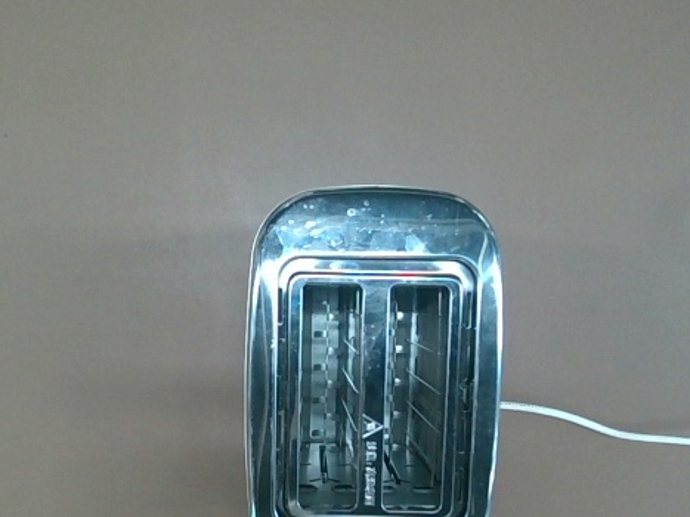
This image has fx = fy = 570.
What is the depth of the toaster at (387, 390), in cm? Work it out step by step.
Actual size ≈ 15.4 cm
Edge pixels: (247, 390), (500, 390)
Size in the image = 500 − 247 = 253 px
Distance from the camera = focal length × actual size ÷ size in the image = 570 × 15.4 ÷ 253 = 34.7 cm
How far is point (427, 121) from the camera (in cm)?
51.0
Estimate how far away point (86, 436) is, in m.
0.537
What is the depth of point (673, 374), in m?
0.528
